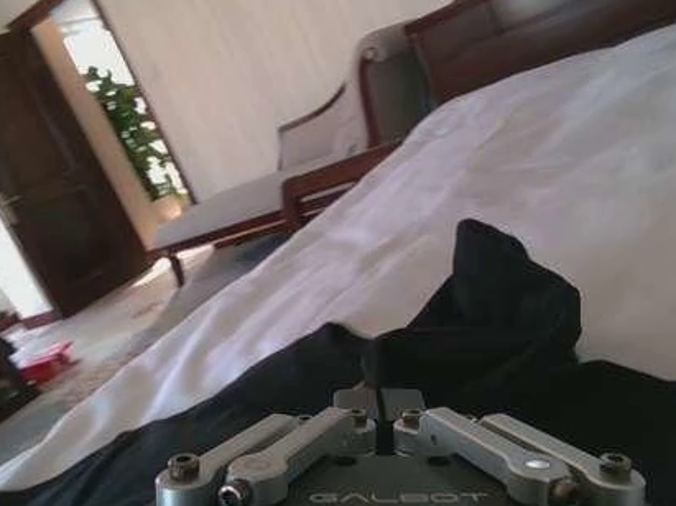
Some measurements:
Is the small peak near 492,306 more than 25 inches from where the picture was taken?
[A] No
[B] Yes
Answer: A
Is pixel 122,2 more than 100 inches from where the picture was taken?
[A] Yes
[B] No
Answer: A
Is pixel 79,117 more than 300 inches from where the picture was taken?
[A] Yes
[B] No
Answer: B
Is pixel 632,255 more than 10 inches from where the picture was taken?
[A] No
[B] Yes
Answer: B
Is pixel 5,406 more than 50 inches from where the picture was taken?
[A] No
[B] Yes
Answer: B
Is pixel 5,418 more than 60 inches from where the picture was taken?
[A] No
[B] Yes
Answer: B
